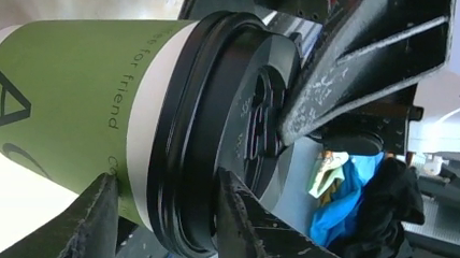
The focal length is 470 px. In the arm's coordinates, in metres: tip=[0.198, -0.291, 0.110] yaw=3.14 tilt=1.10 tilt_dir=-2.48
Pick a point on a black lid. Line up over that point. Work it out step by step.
Black lid: at (234, 73)
Spot straight below the gripper: (9, 143)
Offset right in the image ≈ 0.007 m
Offset up in the image ≈ 0.037 m
Image right, in the arm's axes = (cos(yaw), sin(yaw)) = (cos(3.14), sin(3.14)) = (-1.000, 0.002)
Image up, in the arm's axes = (-sin(yaw), cos(yaw)) = (-0.002, -1.000)
Move = offset right × image right + offset up × image up = 0.007 × (-1.000, 0.002) + 0.037 × (-0.002, -1.000) = (-0.007, -0.037) m
Target = tip + move = (0.198, -0.291) + (-0.007, -0.037) = (0.191, -0.328) m
Distance to move = √((-0.007)² + (-0.037)²) = 0.038 m
Already lined up (within 0.02 m)? 0.038 ≥ 0.02, so no
